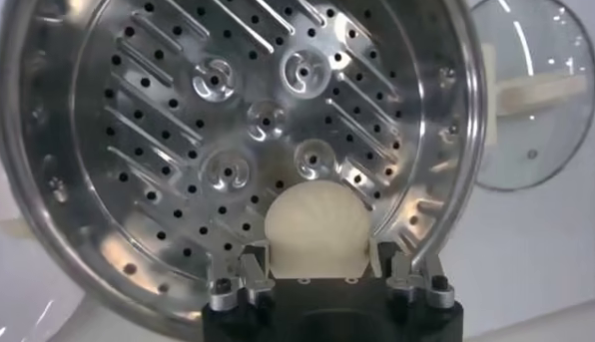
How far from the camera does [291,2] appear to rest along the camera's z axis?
26.3cm

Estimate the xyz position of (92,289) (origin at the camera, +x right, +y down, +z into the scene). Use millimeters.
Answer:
(-119, 69, 192)

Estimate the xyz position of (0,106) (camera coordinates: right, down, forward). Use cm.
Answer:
(-15.3, -3.3, 17.1)

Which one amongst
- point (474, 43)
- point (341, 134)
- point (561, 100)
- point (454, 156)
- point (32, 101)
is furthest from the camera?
point (561, 100)

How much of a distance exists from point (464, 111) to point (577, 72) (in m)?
0.418

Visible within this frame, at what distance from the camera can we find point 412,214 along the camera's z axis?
27.4 cm

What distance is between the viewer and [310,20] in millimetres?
268

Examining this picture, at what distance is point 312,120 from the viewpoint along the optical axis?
277 mm

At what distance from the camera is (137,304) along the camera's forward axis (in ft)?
0.660

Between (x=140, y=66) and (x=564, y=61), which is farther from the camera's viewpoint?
(x=564, y=61)

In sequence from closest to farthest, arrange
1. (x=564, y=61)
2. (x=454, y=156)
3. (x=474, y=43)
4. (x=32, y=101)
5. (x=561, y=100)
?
(x=32, y=101) → (x=474, y=43) → (x=454, y=156) → (x=561, y=100) → (x=564, y=61)

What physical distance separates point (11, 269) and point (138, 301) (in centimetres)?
28.3

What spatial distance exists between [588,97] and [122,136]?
0.653 metres

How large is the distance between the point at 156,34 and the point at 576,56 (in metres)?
0.593

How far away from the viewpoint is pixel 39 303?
380mm

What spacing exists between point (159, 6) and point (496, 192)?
0.504m

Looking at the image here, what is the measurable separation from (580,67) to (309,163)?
19.84 inches

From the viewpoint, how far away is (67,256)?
0.188 metres

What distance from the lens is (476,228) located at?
49.7cm

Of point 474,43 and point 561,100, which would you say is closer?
point 474,43

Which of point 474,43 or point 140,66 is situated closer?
point 474,43

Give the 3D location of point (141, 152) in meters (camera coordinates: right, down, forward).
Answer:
(-0.122, -0.015, 0.259)

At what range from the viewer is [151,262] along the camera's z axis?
0.258 metres
